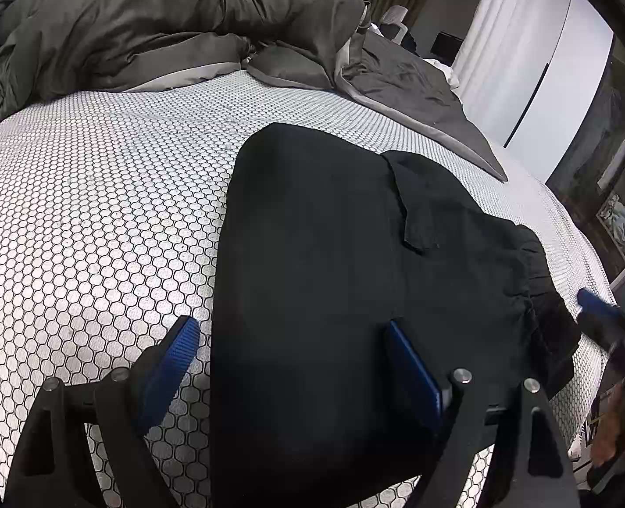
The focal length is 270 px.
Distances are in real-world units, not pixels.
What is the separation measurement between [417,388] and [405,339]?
24mm

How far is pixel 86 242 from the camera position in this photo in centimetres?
13.8

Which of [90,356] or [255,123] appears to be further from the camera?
[255,123]

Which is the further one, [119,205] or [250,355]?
[119,205]

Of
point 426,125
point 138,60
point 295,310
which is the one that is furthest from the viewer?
point 426,125

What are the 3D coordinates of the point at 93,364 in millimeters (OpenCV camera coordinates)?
(-110, 58, 95)

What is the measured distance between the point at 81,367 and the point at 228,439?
0.086m

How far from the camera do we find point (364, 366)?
116mm

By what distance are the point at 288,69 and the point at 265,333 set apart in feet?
1.829

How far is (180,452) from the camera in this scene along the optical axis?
87 mm

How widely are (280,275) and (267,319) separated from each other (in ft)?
0.080

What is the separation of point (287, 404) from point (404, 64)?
0.942 meters

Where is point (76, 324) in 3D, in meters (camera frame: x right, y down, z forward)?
(-0.129, 0.040, 0.103)

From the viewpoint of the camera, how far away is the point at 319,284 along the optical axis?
0.452 ft

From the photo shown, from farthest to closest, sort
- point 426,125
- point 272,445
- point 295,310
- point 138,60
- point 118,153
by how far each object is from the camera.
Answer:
point 426,125 > point 138,60 > point 118,153 > point 295,310 > point 272,445

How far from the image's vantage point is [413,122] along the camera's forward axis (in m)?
0.500

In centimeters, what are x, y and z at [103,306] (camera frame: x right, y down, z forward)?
(-11.7, 3.1, 11.8)

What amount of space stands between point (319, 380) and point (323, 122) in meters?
0.421

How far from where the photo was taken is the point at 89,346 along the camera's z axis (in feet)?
0.328

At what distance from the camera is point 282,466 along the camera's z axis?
0.081 meters

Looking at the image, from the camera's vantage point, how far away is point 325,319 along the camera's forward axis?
127mm

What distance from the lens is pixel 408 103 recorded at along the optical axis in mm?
552

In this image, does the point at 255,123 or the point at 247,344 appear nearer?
the point at 247,344
